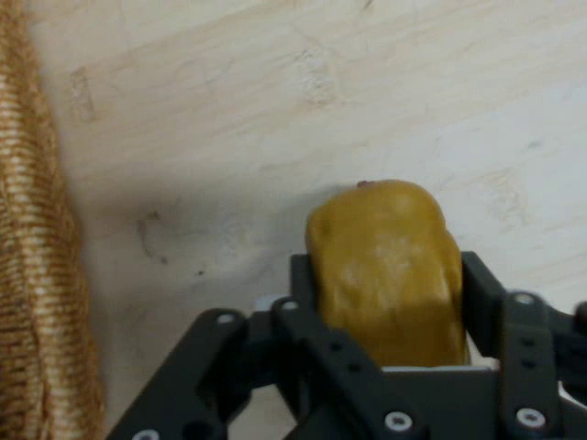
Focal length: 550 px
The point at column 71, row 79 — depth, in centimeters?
21.5 cm

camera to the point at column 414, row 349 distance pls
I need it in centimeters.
15.8 cm

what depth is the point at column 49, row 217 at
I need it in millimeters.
193 mm

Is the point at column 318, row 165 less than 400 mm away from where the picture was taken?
yes

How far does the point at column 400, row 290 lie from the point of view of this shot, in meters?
0.161 m

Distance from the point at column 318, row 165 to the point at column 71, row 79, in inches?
4.0 in

